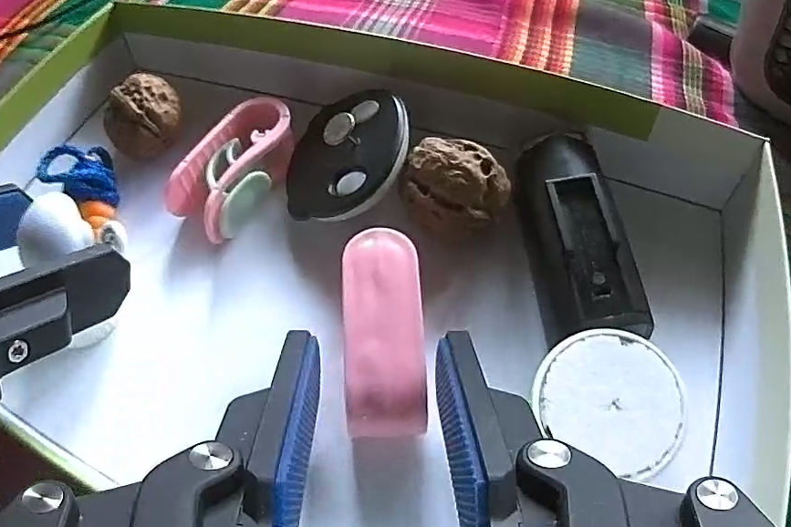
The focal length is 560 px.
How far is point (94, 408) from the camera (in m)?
0.132
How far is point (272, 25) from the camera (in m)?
0.180
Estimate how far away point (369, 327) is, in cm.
12.1
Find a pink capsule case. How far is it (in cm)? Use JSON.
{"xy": [382, 326], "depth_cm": 12.1}
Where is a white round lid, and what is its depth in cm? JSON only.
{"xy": [608, 404], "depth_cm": 9.8}
